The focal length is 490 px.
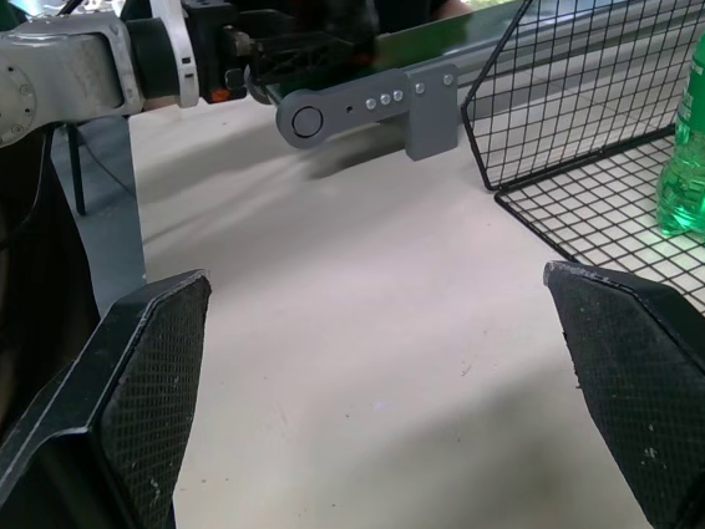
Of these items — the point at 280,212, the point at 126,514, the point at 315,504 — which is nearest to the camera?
the point at 126,514

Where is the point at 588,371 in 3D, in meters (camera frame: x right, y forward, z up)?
(0.042, 0.090, -0.019)

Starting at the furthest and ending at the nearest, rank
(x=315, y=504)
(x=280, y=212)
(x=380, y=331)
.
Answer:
(x=280, y=212) → (x=380, y=331) → (x=315, y=504)

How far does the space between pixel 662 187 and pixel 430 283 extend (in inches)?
5.29

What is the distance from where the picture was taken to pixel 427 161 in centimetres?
37.4

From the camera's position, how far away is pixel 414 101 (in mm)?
349

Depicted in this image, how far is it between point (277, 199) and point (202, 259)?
0.076 m

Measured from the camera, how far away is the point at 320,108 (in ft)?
1.061

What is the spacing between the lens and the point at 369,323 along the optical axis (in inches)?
10.10

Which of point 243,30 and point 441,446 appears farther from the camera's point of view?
point 243,30

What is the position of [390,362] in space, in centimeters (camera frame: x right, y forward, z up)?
(1.8, 23.5, -4.7)

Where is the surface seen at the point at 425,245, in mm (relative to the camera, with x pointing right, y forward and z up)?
(43, 298, 11)

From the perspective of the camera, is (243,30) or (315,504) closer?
(315,504)

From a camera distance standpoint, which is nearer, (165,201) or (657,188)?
(657,188)

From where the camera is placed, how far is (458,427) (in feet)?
0.669

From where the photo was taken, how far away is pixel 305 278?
0.953 feet

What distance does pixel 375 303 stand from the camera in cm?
26.7

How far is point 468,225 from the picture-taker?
307 mm

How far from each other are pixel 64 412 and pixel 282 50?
28.5 centimetres

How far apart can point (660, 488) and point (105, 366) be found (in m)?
0.079

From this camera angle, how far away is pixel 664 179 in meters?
0.265

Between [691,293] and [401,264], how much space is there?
0.145 m

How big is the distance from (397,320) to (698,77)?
0.604ft
